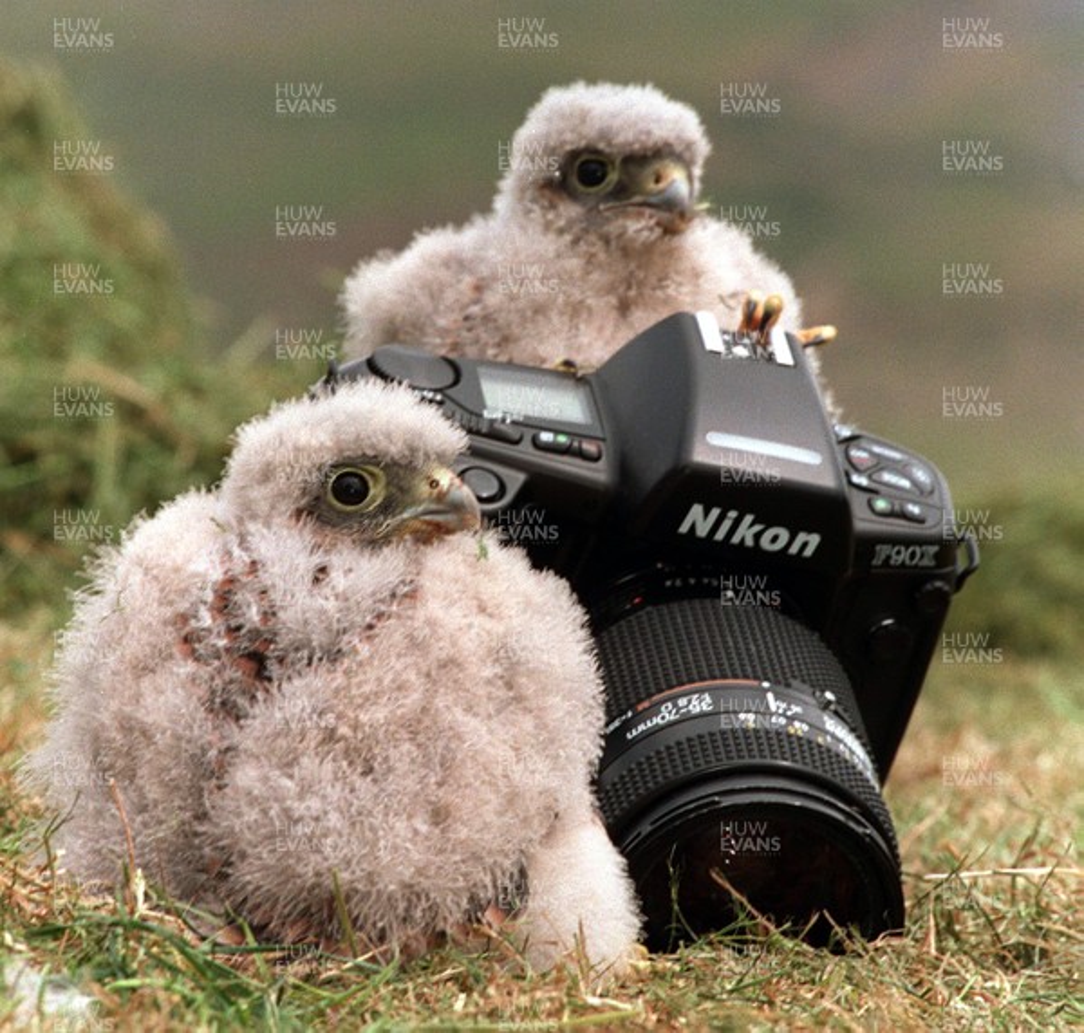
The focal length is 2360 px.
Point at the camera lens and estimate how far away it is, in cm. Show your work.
Location: (741, 775)
Edges: (651, 605), (828, 941)
Size in the image = √((828 − 651)² + (941 − 605)²) = 380 px
Physical size ≈ 8.8 cm
Distance from the camera = focal length × physical size ÷ size in the image = 2360 × 8.8 ÷ 380 = 54.7 cm
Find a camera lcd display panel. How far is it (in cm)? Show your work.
Location: (537, 396)
Edges: (479, 383), (593, 409)
Size in the image = √((593 − 479)² + (409 − 383)²) = 117 px
Physical size ≈ 2.8 cm
Distance from the camera = focal length × physical size ÷ size in the image = 2360 × 2.8 ÷ 117 = 56.5 cm
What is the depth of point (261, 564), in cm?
50.1
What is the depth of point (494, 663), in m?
0.51
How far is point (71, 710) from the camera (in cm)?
51.8
